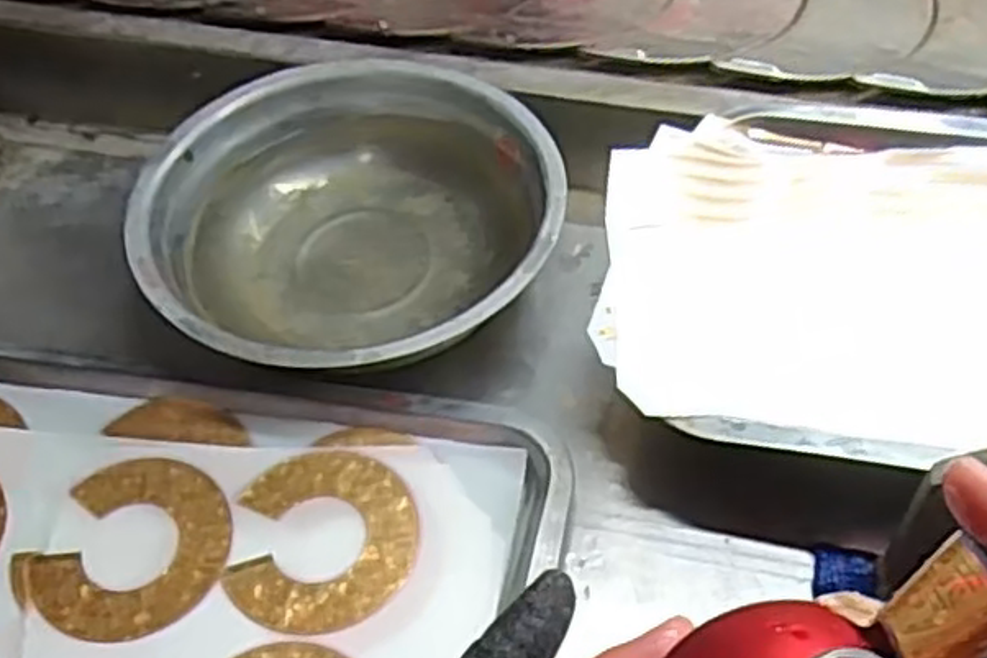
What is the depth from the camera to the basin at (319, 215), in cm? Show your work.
Opposite edges: (123, 215), (564, 215)
True size across the line of sight ≈ 21.5 cm
Size in the image = 564 − 123 = 441 px
Focal length ≈ 1010 px
Distance = focal length × true size ÷ size in the image = 1010 × 21.5 ÷ 441 = 49.2 cm
